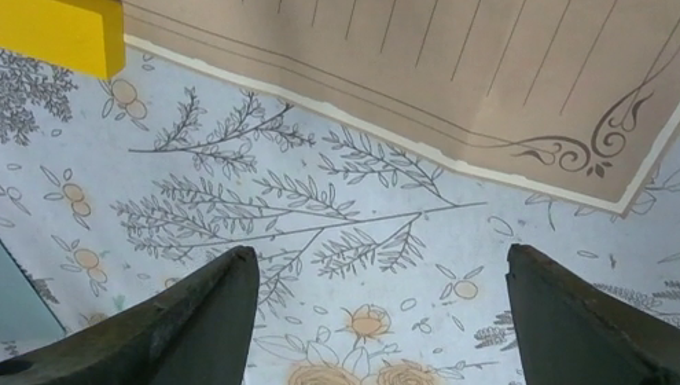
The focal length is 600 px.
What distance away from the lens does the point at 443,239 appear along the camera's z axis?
22.2 centimetres

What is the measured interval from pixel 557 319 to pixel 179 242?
0.188 meters

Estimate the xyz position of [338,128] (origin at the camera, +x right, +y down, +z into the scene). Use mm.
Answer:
(0, -22, 209)

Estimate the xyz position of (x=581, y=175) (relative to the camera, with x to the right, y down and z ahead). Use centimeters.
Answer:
(8.1, -0.6, 19.2)

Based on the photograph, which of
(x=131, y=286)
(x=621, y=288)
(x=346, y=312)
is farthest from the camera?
(x=131, y=286)

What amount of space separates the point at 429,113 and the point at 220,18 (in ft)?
0.248

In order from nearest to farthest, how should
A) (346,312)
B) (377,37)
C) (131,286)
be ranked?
(377,37), (346,312), (131,286)

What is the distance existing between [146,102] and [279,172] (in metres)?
0.056

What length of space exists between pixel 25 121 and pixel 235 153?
0.296ft

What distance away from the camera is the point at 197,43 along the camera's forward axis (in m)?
0.206

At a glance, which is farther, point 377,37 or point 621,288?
point 621,288

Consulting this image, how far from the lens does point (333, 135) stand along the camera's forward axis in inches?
8.32

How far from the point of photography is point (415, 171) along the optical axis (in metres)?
0.209

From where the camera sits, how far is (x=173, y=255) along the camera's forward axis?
0.868 ft

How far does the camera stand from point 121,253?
0.897 feet

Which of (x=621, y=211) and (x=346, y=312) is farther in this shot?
(x=346, y=312)

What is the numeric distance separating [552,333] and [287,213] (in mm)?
142

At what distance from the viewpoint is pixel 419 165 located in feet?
0.681

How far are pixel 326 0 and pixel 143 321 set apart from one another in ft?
0.401

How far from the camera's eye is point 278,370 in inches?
11.34

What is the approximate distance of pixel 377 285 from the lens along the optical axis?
242 mm

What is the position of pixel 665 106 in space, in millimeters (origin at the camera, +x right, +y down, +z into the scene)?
(99, -26, 173)
